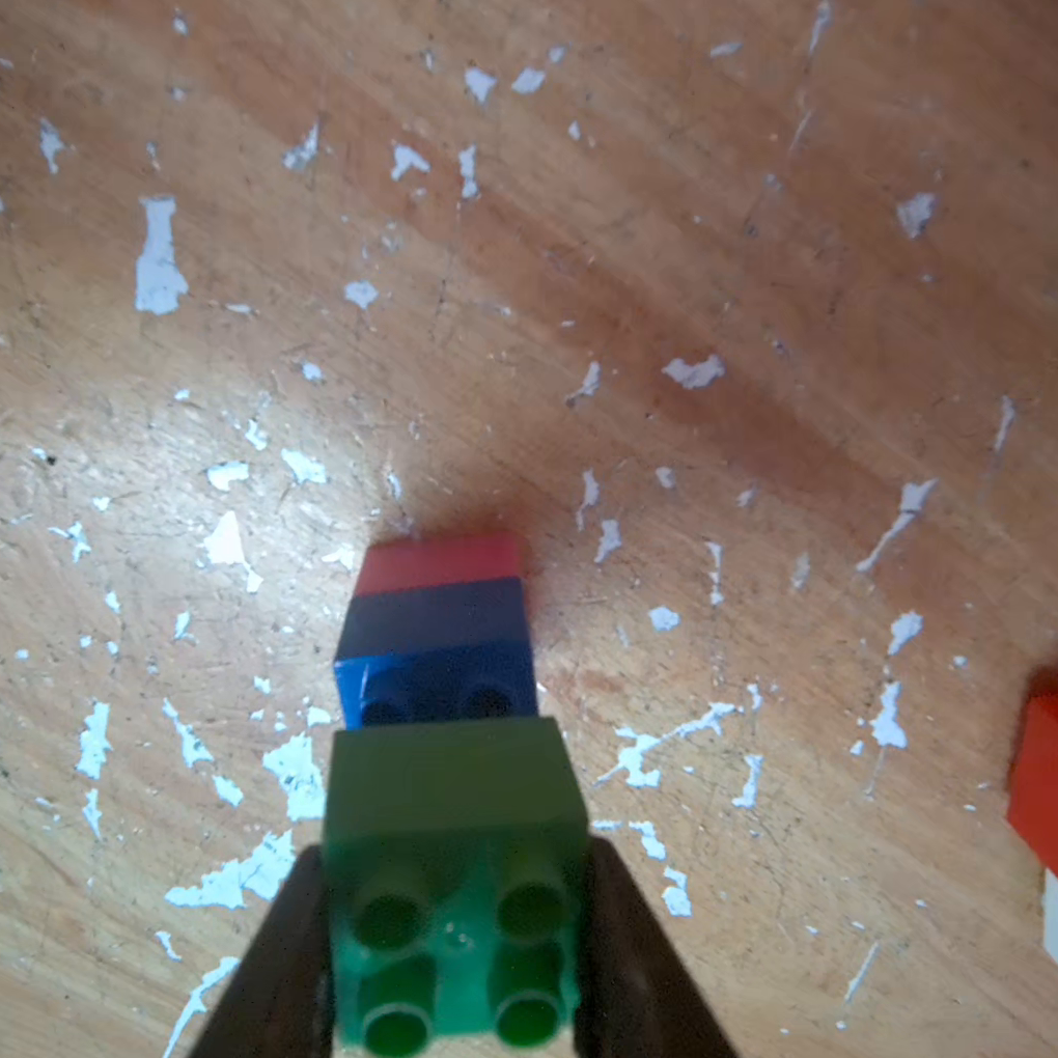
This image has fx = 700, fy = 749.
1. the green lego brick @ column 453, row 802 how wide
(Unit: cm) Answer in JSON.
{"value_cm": 3.0}
